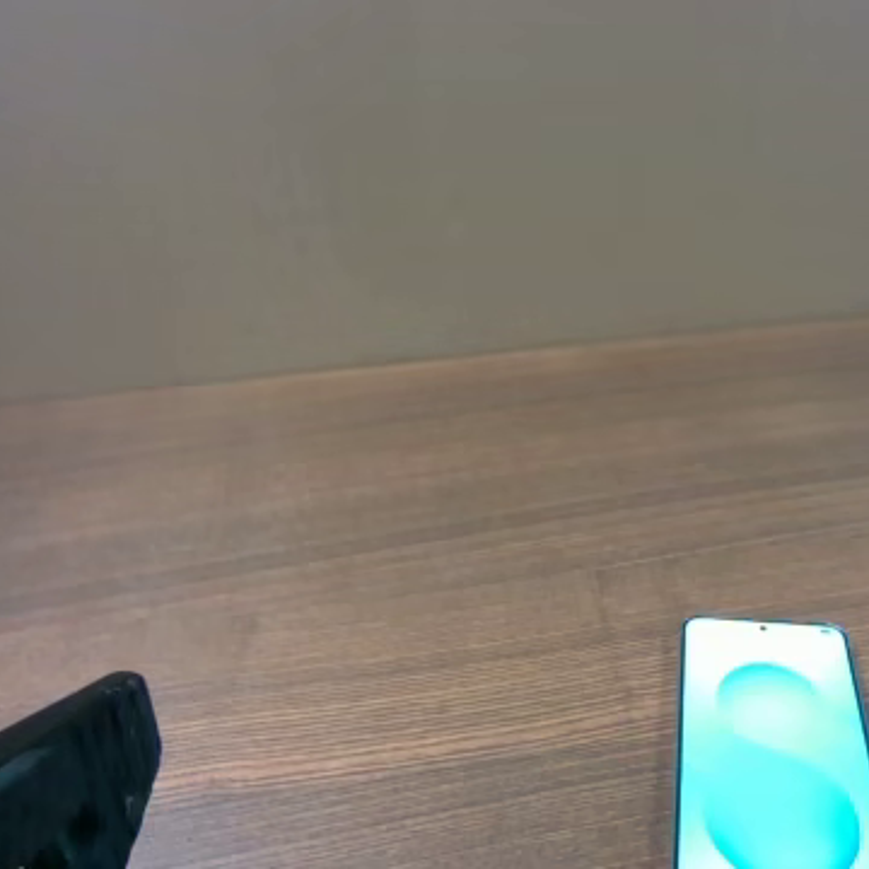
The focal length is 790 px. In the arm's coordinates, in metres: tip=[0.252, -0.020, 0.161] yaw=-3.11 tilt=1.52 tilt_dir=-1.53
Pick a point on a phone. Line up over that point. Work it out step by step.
Phone: at (778, 809)
Spot straight below the gripper: below the picture
Gap right in the picture ≈ 0.072 m
Gap up in the picture ≈ 0.103 m
Picture right, in the arm's axes = (cos(yaw), sin(yaw)) = (cos(-3.11), sin(-3.11)) = (-1.000, -0.032)
Picture up, in the arm's axes = (-sin(yaw), cos(yaw)) = (0.032, -1.000)
Move = gap right × picture right + gap up × picture up = 0.072 × (-1.000, -0.032) + 0.103 × (0.032, -1.000) = (-0.069, -0.105) m
Target = tip + move = (0.252, -0.020) + (-0.069, -0.105) = (0.183, -0.125) m
Length of the move = √((-0.069)² + (-0.105)²) = 0.126 m
Already lined up (within 0.02 m)? 0.126 ≥ 0.02, so no
